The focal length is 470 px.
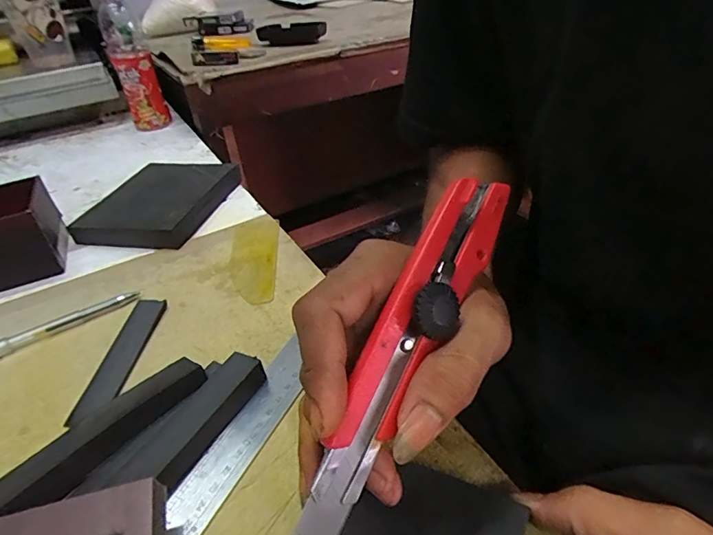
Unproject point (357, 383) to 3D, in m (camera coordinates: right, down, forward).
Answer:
(0.000, 0.042, 0.168)

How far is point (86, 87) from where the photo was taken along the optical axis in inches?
31.20

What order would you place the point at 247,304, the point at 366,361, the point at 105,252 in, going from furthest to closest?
the point at 105,252 > the point at 247,304 > the point at 366,361

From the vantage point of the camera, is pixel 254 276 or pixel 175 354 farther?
pixel 254 276

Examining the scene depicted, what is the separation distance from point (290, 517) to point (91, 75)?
2.700 ft

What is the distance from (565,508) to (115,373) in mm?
270

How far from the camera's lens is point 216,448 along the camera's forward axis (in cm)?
25.2

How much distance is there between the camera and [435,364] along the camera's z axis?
0.569 ft

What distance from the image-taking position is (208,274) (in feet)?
1.297

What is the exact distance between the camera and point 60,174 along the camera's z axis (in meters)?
0.653

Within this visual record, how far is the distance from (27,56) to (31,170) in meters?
0.252

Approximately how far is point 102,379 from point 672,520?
310 mm

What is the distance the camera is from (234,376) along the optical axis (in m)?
0.273

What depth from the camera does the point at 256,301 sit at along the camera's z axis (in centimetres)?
35.7

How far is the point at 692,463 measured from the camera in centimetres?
28.5

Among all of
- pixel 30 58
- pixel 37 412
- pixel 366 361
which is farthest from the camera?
pixel 30 58

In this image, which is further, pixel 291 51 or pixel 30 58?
pixel 30 58

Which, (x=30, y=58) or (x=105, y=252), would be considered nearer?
(x=105, y=252)

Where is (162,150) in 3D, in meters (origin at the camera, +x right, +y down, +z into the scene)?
(-0.281, -0.170, 0.678)

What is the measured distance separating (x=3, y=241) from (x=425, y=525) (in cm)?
41.1

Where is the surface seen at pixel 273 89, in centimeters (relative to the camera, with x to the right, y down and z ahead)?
(-12.4, -26.5, 70.0)

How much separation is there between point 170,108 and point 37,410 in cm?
59.2

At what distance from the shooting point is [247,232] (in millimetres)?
443
